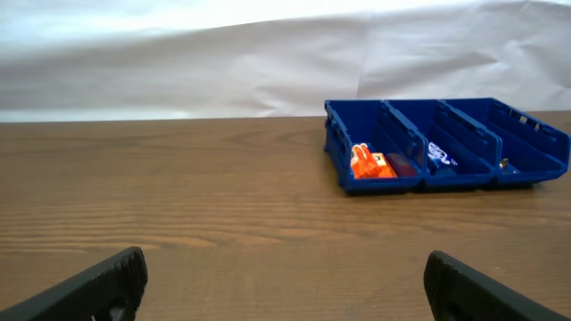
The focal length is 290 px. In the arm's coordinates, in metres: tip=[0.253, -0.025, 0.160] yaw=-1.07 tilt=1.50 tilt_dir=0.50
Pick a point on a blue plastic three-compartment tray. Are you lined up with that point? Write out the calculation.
Blue plastic three-compartment tray: pixel (480, 129)
Where the gripper would land if lowered straight down: below the image
Offset right in the image ~ 0.253 m
Offset up in the image ~ 0.304 m
Image right, in the arm's axes = (cos(yaw), sin(yaw)) = (cos(-1.07), sin(-1.07)) = (0.480, -0.877)
Image up, in the arm's axes = (-sin(yaw), cos(yaw)) = (0.877, 0.480)
Move = offset right * image right + offset up * image up = 0.253 * (0.480, -0.877) + 0.304 * (0.877, 0.480) = (0.388, -0.076) m
Goal = tip + move = (0.253, -0.025) + (0.388, -0.076) = (0.641, -0.101) m
Distance to move = sqrt(0.388**2 + (-0.076)**2) = 0.395 m
Lined up (within 0.02 m)? 0.395 >= 0.02, so no
